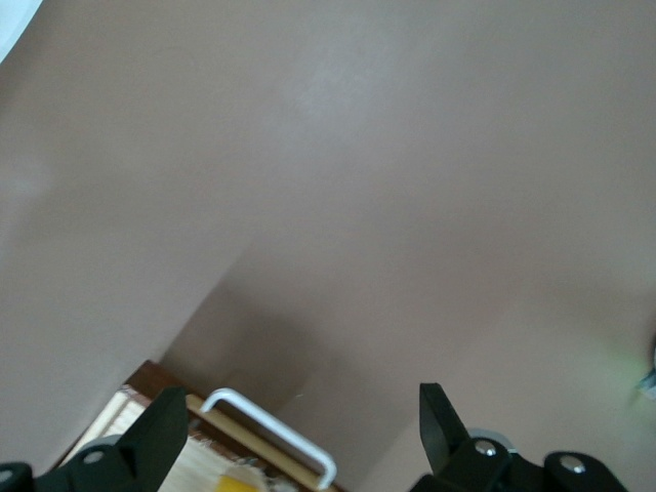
- Give the lateral move that would center the gripper on the white handle seen at (236, 399). Report lengths in cm. A rough figure will do. Just the number. Count right as positive.
= -9
- Relative to the claw's center line in the wrist camera, how far up or down is the white handle seen at (236, 399), in cm? A rough figure will do. Just the number. Positive means up.
= -14
- Quick check: fingertips to the white handle seen at (236, 399), along the approach axis, how far, in cm? A rough figure will do. Just the number.
= 26
